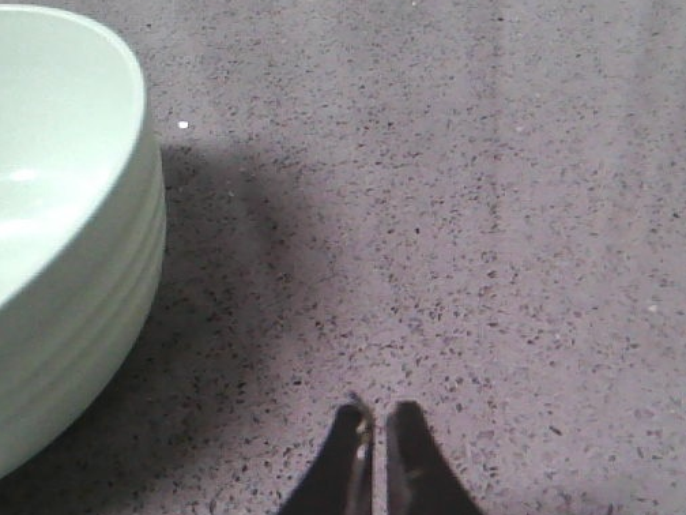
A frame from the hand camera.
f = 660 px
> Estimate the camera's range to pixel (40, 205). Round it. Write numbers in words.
Twenty-nine centimetres
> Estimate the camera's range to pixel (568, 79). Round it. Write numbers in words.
Thirty-four centimetres
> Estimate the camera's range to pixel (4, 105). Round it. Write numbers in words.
Twenty-eight centimetres
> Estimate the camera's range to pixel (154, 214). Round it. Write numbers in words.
Twenty centimetres
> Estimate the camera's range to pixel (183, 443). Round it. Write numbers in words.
Twenty-three centimetres
